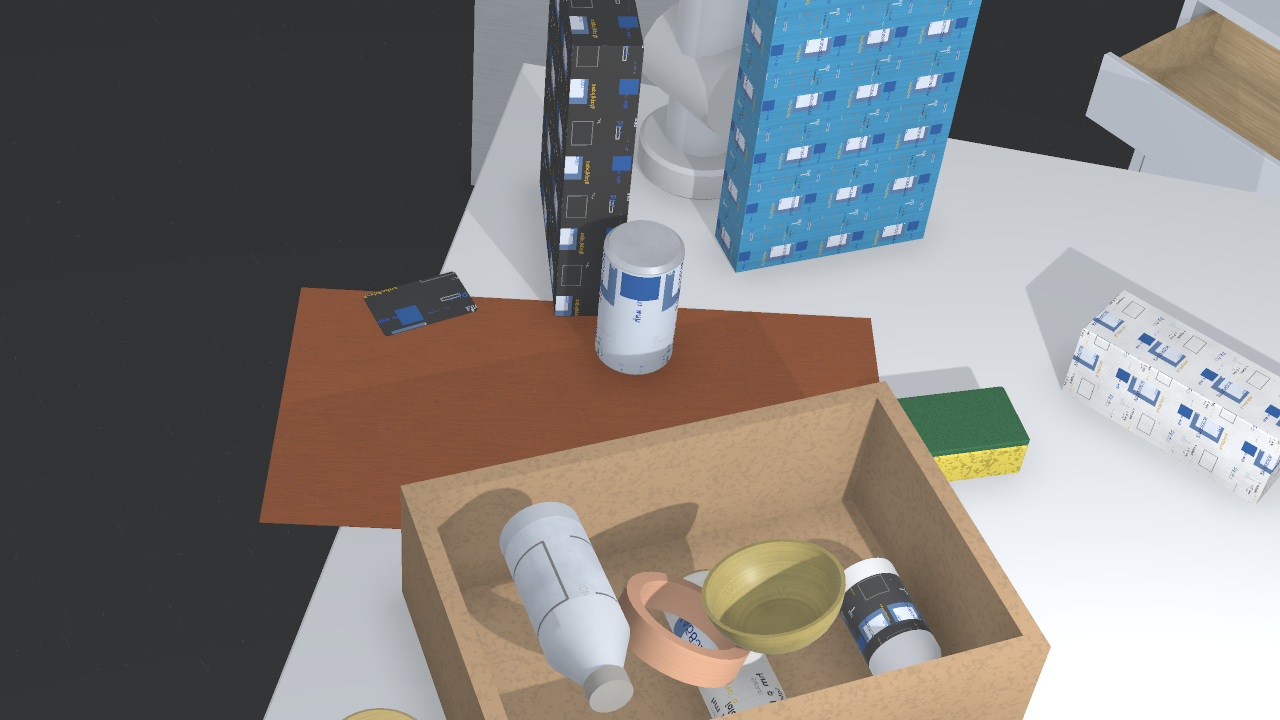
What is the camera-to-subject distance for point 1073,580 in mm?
1464

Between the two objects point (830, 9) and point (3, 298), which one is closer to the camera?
point (830, 9)

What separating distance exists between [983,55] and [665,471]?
7.366 ft

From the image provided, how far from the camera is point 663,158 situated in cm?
173.9

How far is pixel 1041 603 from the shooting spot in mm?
1446

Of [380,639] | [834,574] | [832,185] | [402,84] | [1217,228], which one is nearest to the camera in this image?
[834,574]

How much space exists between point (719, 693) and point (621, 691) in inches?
4.81

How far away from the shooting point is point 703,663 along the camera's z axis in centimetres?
124.5

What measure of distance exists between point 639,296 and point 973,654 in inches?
16.68

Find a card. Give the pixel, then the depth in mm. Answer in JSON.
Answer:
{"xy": [420, 303], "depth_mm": 1624}

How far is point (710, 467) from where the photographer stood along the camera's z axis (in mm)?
1408

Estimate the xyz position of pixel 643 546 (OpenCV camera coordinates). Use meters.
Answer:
(0.003, 0.144, 1.447)

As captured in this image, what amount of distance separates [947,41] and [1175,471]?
405 millimetres

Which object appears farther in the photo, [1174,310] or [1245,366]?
[1174,310]

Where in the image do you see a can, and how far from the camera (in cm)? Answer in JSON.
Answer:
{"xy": [639, 296], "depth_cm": 151.6}

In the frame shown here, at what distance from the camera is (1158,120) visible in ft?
7.896

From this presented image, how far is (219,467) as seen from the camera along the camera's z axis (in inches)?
102.50

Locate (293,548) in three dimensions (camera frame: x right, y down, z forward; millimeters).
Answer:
(-464, 252, 2513)

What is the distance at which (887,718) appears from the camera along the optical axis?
4.113 feet
